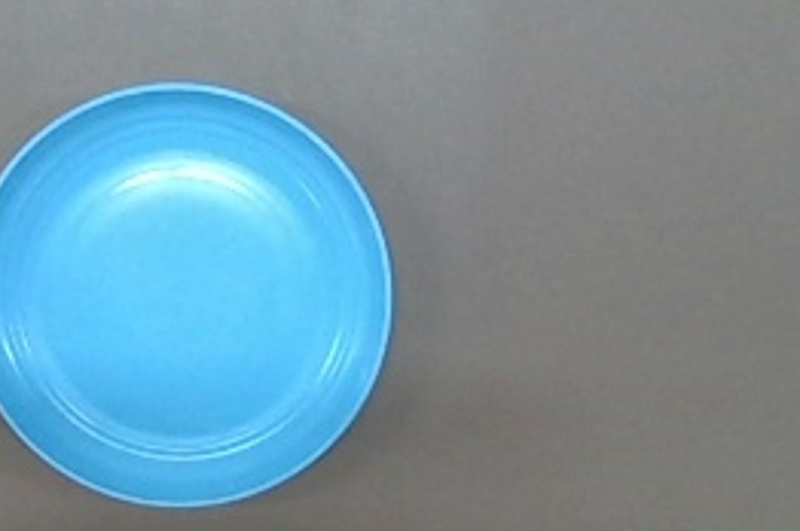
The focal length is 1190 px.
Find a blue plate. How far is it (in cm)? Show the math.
Location: (178, 337)
Opposite edges: (178, 83), (178, 508)
Apparent span = 508 - 83 = 425 px
Physical span ~ 19.7 cm
Distance = focal length * physical span / apparent span = 1190 * 19.7 / 425 = 55.2 cm
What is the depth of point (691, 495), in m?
0.587
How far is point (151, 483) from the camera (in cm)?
56.3
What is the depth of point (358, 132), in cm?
55.6
